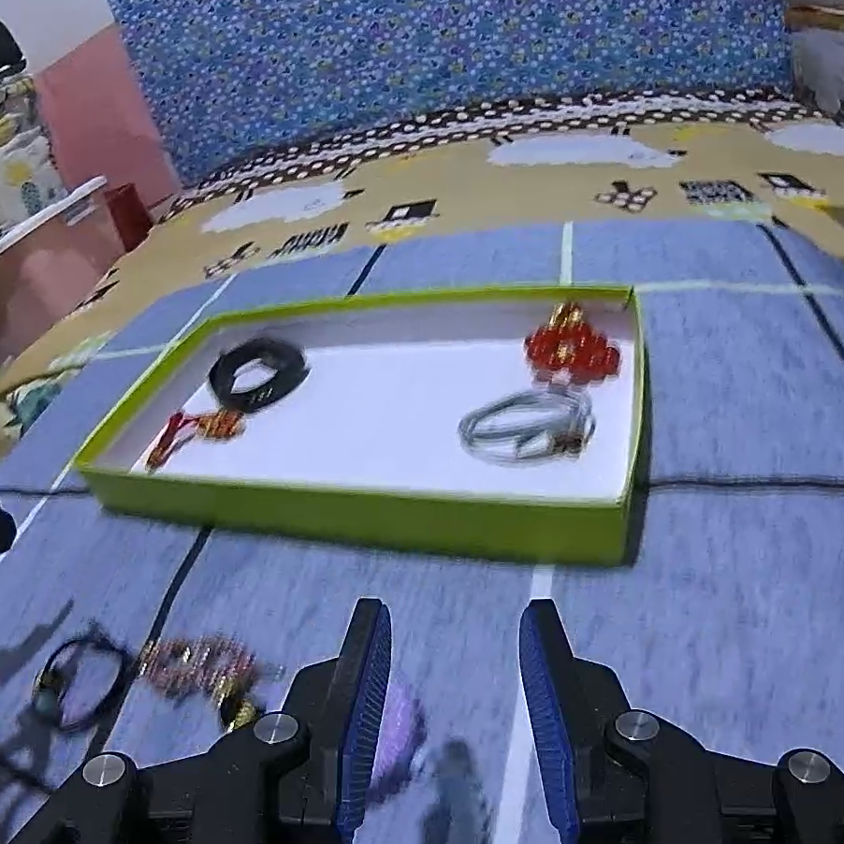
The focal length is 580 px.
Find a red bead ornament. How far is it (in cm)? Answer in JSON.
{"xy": [566, 350], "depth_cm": 27.1}
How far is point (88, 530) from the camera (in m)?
0.275
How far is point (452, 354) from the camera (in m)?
0.316
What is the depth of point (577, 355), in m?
0.269
